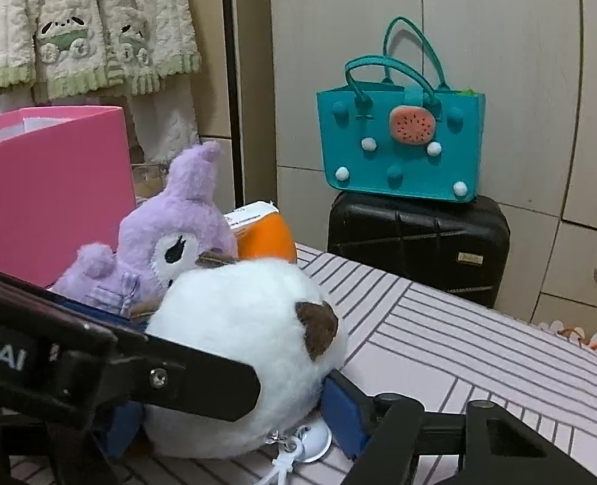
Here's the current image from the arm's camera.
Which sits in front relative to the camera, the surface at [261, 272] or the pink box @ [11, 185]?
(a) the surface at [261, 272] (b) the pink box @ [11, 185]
(a)
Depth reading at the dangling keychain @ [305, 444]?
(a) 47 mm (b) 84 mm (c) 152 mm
(c)
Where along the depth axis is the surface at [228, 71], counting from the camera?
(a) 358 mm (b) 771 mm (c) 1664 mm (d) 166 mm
(b)
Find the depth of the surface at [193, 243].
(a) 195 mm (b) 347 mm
(a)
